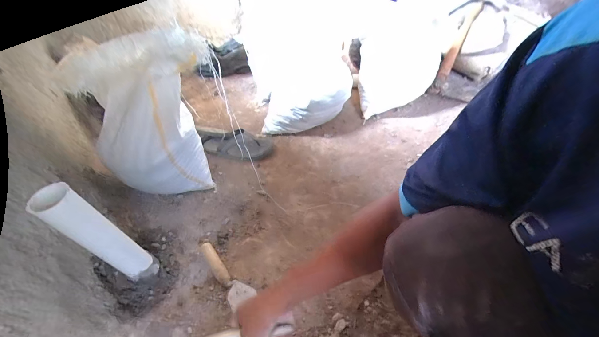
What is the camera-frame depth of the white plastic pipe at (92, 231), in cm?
51.1
